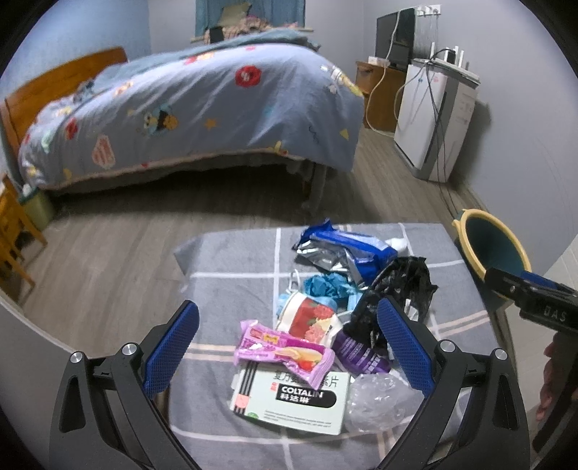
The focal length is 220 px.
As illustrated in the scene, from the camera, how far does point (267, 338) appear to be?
0.244 m

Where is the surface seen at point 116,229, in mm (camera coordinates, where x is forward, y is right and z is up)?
(719, -721, 41)

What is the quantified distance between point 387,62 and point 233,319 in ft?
5.471

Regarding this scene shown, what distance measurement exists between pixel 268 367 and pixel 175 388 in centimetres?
13.9

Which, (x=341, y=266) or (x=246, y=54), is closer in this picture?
(x=341, y=266)

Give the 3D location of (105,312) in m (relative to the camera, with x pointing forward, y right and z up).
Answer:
(0.486, -0.573, -0.229)

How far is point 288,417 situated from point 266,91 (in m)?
0.708

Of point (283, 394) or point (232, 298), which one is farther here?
point (232, 298)

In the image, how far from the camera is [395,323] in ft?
0.297

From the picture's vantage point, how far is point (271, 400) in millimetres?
197

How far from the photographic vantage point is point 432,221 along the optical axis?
2.537ft

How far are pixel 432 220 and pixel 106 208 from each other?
58.87 inches

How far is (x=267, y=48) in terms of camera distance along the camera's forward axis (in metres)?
0.523

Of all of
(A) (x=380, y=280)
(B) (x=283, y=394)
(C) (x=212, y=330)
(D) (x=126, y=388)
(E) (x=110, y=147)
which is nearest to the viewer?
(D) (x=126, y=388)

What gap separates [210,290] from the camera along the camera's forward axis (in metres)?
0.321

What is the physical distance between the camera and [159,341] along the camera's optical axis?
71 millimetres

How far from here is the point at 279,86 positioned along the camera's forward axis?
526 millimetres

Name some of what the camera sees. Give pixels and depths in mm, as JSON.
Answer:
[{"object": "blue foil bag", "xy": [343, 250], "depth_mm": 309}, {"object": "grey checked cushion", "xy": [231, 289], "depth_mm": 325}, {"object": "wooden cabinet", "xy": [379, 94], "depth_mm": 1206}, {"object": "pink snack wrapper", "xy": [285, 353], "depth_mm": 216}, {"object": "flowered paper cup", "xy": [311, 318], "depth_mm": 259}, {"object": "black plastic bag", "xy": [401, 286], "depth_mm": 236}]
